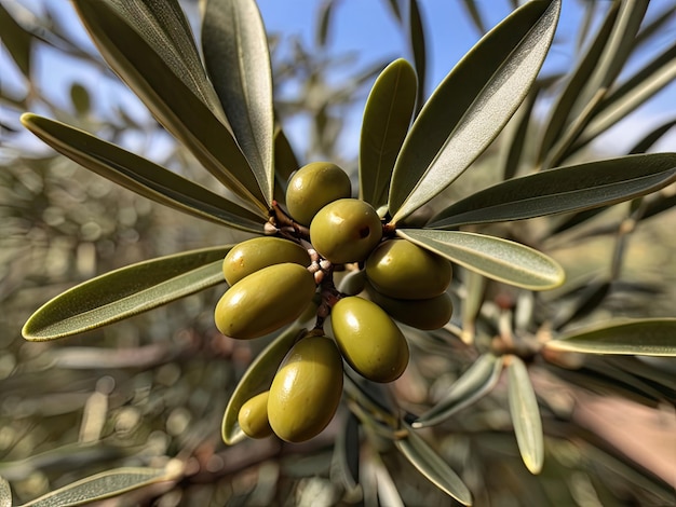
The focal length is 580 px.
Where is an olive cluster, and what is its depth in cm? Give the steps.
Location: (349, 313)
Edges: (284, 438), (347, 175)
Size in the image = √((347 - 284)² + (438 - 175)²) = 270 px
Real size ≈ 5.5 cm
Distance = focal length × real size / size in the image = 580 × 5.5 / 270 = 11.8 cm
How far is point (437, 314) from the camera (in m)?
0.126
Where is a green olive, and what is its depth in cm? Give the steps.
Location: (306, 389)
Edges: (287, 441), (325, 337)
Size in the image = √((325 - 287)² + (441 - 337)²) = 111 px
Real size ≈ 2.2 cm
Distance = focal length × real size / size in the image = 580 × 2.2 / 111 = 11.5 cm
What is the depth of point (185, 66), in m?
0.127
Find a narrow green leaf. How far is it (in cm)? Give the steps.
Location: (140, 174)
Edges: (22, 120), (261, 230)
Size in the image = √((261 - 22)² + (230 - 120)²) = 263 px
Real size ≈ 5.5 cm
Distance = focal length × real size / size in the image = 580 × 5.5 / 263 = 12.1 cm
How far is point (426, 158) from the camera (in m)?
0.129
